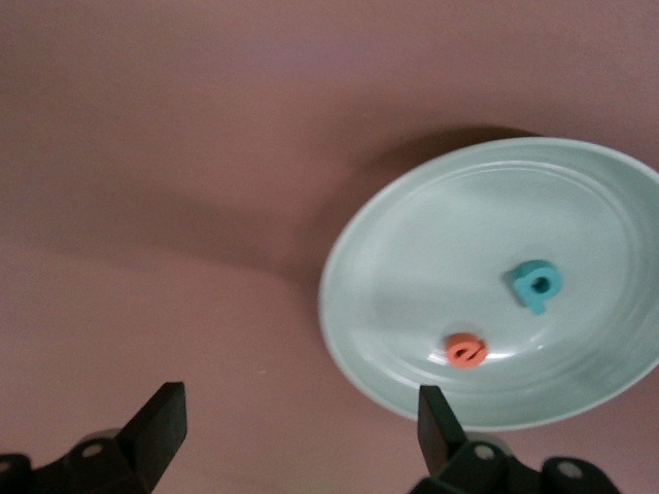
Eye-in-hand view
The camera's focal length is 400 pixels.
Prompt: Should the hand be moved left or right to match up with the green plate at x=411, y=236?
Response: right

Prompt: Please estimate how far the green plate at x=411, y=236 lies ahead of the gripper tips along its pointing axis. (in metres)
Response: 0.07 metres

